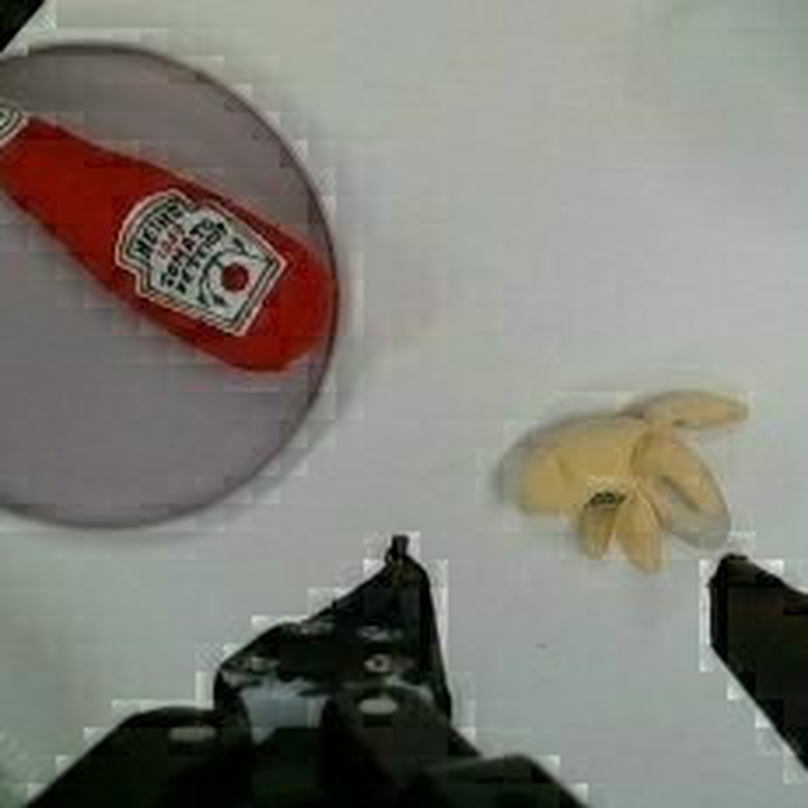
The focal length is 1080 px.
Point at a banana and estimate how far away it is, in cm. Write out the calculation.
Position in the image: (620, 473)
Opposite edges: (533, 462), (720, 489)
Apparent size = √((720 - 533)² + (489 - 462)²) = 189 px
Real size ≈ 9.6 cm
Distance from the camera = focal length × real size / apparent size = 1080 × 9.6 / 189 = 54.9 cm
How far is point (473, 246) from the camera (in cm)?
57.7
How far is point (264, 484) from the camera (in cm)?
57.0
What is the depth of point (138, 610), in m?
0.56
